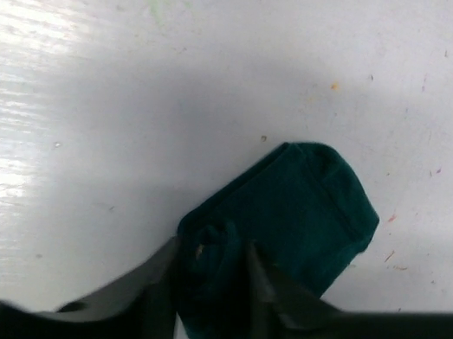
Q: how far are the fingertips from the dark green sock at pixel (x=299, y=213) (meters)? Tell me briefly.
Right now, the dark green sock at pixel (x=299, y=213) is 0.050 m from the gripper tips.
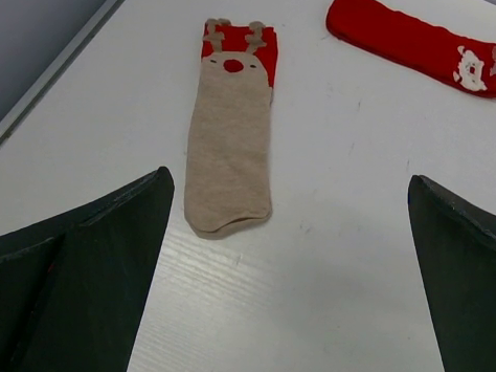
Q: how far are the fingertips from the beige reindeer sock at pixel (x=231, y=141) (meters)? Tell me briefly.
Right now, the beige reindeer sock at pixel (x=231, y=141) is 0.264 m from the gripper tips.
